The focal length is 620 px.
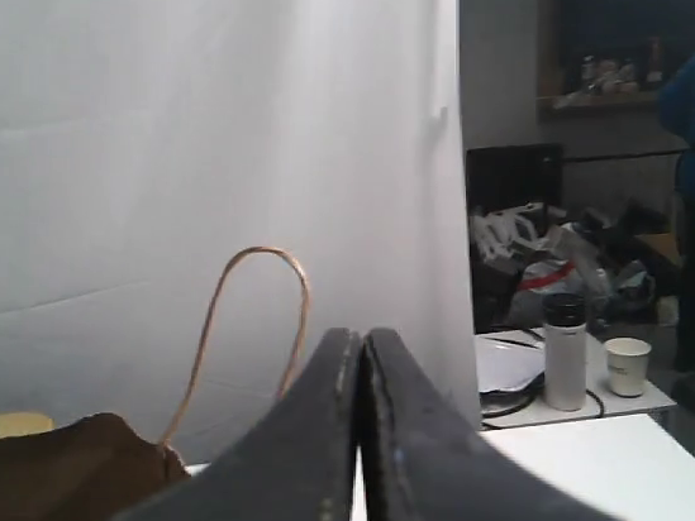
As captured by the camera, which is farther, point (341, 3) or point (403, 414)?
point (341, 3)

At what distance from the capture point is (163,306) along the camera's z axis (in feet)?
3.07

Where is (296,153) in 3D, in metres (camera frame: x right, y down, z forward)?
(-0.071, -0.150, 0.865)

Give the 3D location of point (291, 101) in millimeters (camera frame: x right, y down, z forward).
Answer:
(-76, -218, 847)

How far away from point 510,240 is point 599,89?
905mm

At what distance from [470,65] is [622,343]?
7.793 ft

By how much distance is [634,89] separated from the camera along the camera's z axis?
3040mm

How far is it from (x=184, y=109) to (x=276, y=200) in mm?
177

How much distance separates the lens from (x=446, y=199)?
0.85m

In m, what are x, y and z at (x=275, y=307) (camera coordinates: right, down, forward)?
(-0.109, 0.072, 0.948)

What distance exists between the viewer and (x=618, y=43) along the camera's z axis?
2.99 m

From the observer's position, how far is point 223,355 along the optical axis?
97.3cm

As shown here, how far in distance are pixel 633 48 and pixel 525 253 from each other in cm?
115.6

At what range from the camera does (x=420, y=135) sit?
2.733 feet

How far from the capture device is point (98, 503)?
32.1 centimetres

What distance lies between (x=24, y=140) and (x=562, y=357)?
86.3cm

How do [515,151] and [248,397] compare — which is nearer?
[248,397]

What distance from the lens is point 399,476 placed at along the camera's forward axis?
0.07 meters

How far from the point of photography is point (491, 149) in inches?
127.68

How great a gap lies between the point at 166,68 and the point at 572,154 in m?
2.82

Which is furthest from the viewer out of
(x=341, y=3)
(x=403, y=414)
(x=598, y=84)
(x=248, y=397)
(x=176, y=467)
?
(x=598, y=84)

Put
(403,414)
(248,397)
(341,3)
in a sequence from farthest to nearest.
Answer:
(248,397) → (341,3) → (403,414)

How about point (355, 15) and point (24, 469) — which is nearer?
point (24, 469)
